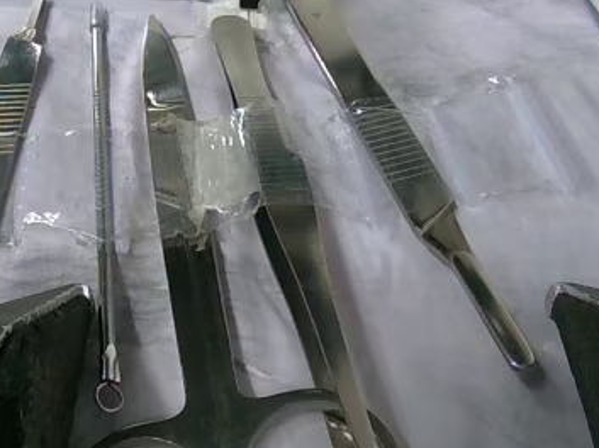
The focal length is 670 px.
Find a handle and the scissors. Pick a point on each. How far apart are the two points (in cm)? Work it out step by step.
Handle: at (501, 323), depth: about 10.1 cm
Scissors: at (218, 425), depth: about 9.2 cm
Offset in the image plane: about 4.4 cm
Depth offset = 10.1 - 9.2 = 0.9 cm
Straight-line distance = sqrt(offset in the image plane^2 + depth offset^2) = sqrt(4.4^2 + 0.9^2) = 4.5 cm
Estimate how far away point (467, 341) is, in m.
0.101
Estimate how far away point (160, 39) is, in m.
0.148
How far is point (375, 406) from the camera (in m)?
0.094
